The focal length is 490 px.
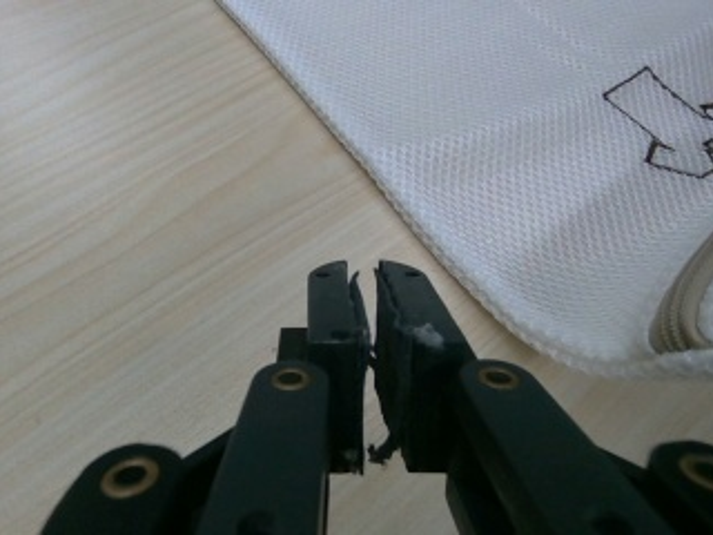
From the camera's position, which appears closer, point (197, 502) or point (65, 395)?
point (197, 502)

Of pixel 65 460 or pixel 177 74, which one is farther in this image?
pixel 177 74

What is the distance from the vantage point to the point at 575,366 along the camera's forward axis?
167mm

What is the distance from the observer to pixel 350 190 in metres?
0.195

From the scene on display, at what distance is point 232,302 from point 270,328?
17mm

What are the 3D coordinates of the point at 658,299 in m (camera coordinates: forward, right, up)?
(0.181, 0.109, -0.012)

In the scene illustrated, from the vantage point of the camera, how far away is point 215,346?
0.159 meters

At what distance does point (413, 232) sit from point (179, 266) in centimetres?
8.8

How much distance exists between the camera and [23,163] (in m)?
0.188

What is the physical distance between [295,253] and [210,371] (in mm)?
52

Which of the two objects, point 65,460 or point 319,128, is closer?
point 65,460

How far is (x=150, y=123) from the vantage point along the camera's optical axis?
0.204m

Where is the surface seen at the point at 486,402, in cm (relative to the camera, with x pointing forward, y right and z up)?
(6.5, 1.7, -1.8)

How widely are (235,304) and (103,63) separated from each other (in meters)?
0.143

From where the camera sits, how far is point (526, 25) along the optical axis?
0.820ft

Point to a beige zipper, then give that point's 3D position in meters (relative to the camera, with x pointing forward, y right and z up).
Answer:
(691, 293), at (0.178, 0.119, -0.009)

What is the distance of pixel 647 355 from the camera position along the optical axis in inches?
6.64

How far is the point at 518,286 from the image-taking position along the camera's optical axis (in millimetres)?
180
